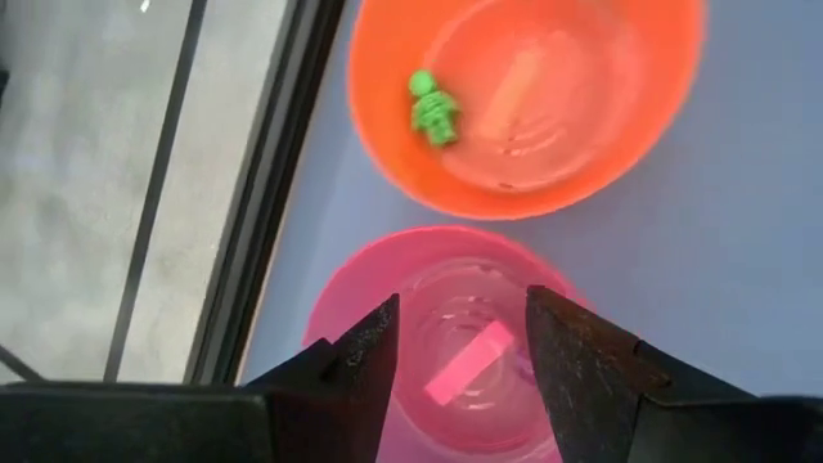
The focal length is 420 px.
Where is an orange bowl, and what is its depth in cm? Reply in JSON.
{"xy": [563, 72], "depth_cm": 17.2}
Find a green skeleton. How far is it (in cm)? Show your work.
Position in the image: (435, 109)
Edges: (432, 76), (437, 147)
Apparent size = √((437 - 432)² + (147 - 76)²) = 71 px
Physical size ≈ 3.1 cm
Depth = focal length · physical size / apparent size = 420 · 3.1 / 71 = 18.3 cm
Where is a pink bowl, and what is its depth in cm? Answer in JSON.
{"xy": [467, 412], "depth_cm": 18.5}
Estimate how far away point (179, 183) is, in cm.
141.6
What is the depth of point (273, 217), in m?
0.225
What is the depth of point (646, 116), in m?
0.140
